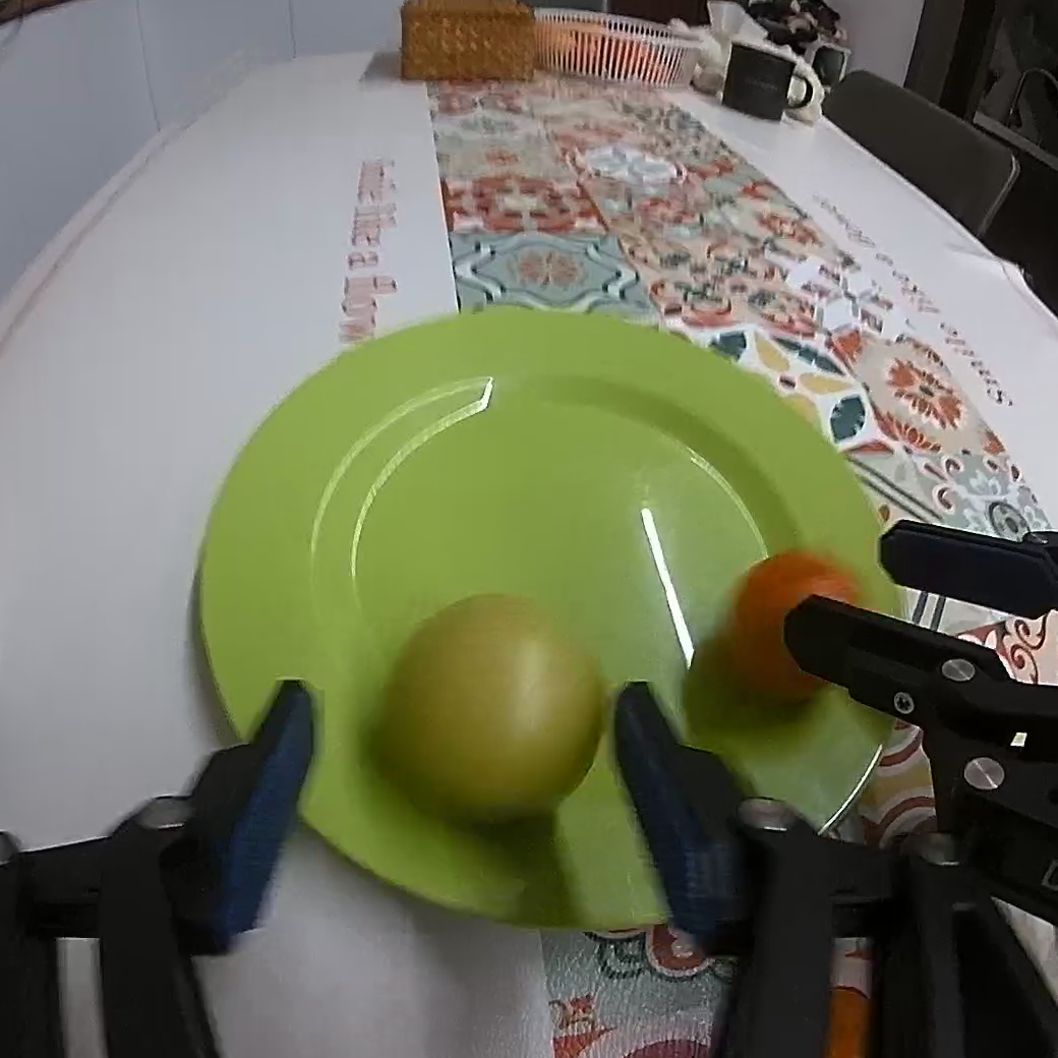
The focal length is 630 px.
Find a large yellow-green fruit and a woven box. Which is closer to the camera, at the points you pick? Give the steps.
Large yellow-green fruit: pixel (496, 699), depth ≈ 11.8 cm
Woven box: pixel (457, 38), depth ≈ 55.2 cm
Compare the depths: 11.8 < 55.2
Answer: large yellow-green fruit
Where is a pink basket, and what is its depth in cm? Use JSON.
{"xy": [609, 47], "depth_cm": 58.2}
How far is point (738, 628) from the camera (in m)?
0.15
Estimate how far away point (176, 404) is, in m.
0.24
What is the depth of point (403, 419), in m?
0.22
